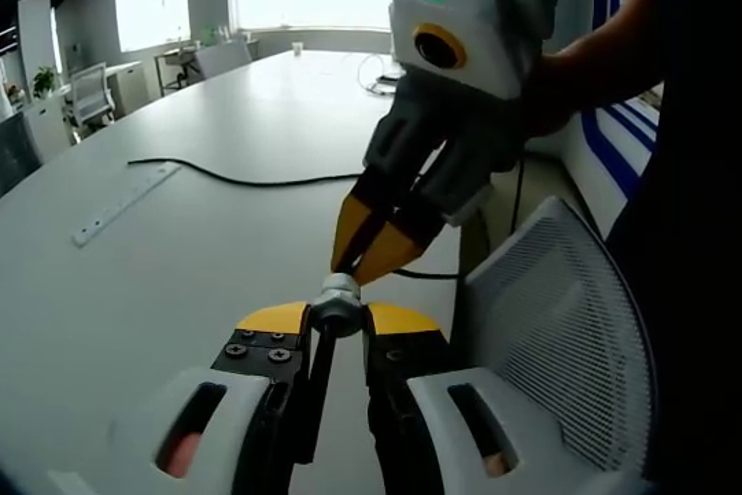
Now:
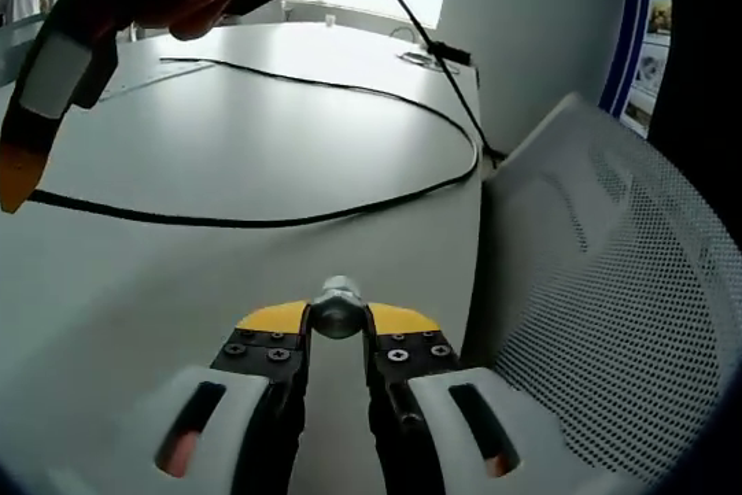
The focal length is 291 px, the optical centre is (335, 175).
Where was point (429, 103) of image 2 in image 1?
hidden
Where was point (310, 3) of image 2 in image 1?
[275, 30]
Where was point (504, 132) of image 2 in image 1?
hidden
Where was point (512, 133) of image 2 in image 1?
hidden
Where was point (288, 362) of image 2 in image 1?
on the gripper
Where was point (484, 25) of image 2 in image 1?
hidden
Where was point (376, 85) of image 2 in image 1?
[346, 156]
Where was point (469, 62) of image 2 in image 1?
hidden
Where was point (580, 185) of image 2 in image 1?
[547, 321]
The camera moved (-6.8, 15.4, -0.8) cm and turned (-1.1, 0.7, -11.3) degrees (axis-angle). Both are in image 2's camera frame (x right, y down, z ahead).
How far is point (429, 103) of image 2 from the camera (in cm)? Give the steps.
In image 1: hidden, so can't triangulate
Estimated depth ≈ 58.9 cm
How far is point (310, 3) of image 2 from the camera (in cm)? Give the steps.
In image 1: (275, 30)
Lens distortion: too large to triangulate
Estimated depth ≈ 253.4 cm
